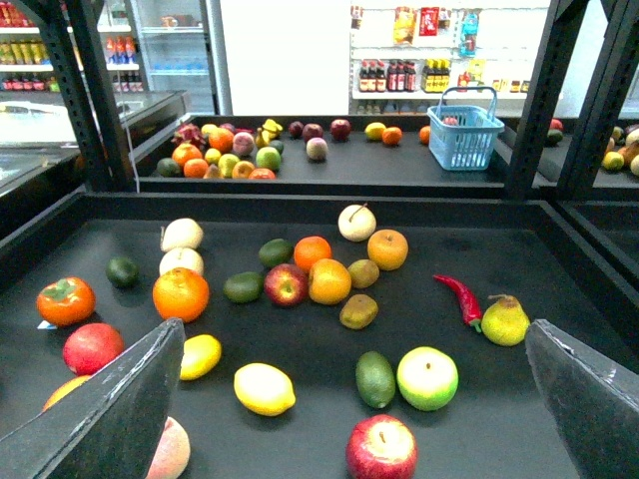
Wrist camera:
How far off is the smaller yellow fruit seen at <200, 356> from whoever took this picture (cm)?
roughly 60.1cm
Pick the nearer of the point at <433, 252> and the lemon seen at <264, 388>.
the lemon seen at <264, 388>
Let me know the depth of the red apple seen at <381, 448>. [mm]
roughly 453mm
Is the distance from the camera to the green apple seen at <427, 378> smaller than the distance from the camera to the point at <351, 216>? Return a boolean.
true
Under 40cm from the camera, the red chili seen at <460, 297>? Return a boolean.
false
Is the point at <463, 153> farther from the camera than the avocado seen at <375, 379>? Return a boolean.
true
